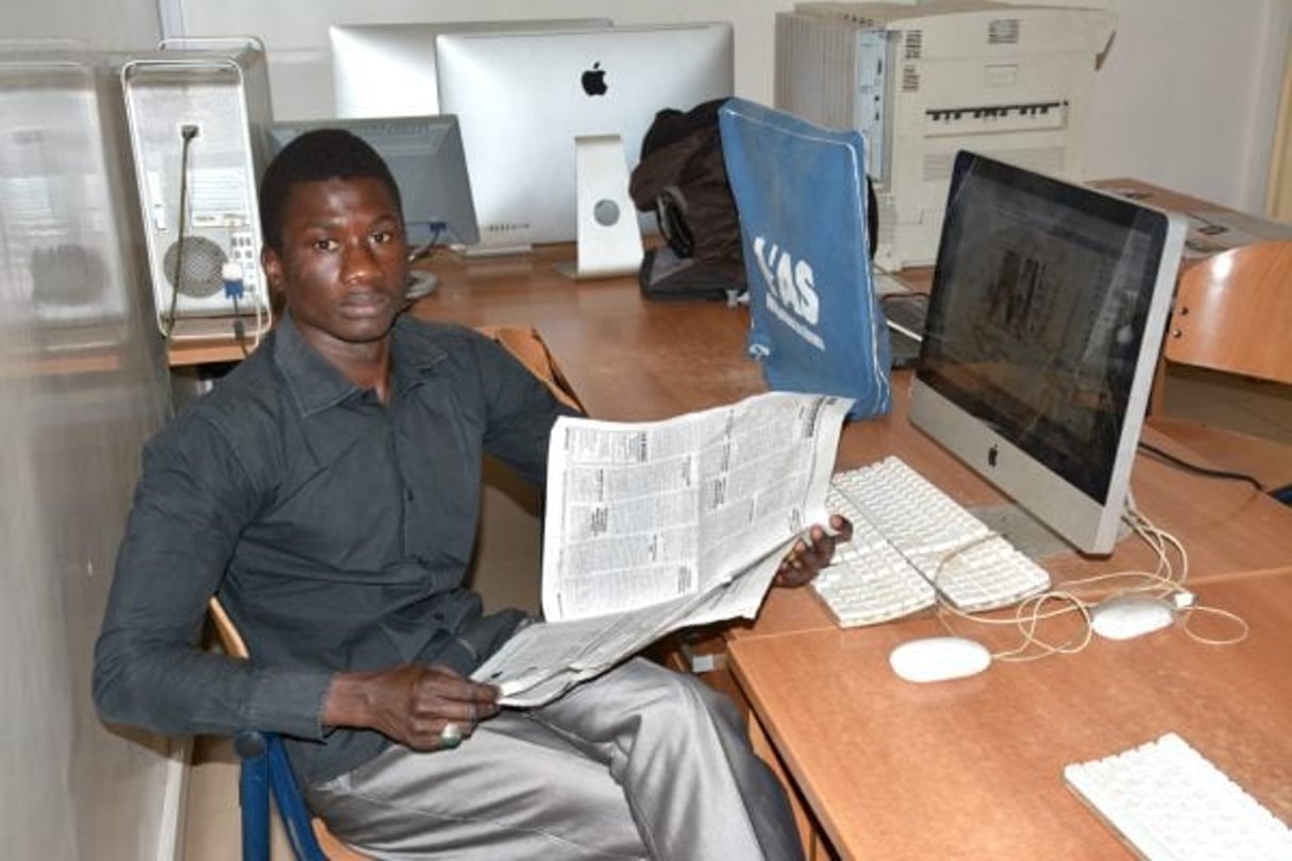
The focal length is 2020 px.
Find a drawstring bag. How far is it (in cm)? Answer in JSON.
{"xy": [806, 256], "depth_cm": 262.8}
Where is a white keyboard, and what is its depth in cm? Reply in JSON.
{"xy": [917, 550], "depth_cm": 228.1}
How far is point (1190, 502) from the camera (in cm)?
243.9
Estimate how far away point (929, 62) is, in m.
3.36
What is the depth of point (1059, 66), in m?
3.44
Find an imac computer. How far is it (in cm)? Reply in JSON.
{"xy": [1046, 341], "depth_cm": 223.2}
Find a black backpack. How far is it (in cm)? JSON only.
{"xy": [695, 209], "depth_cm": 327.8}
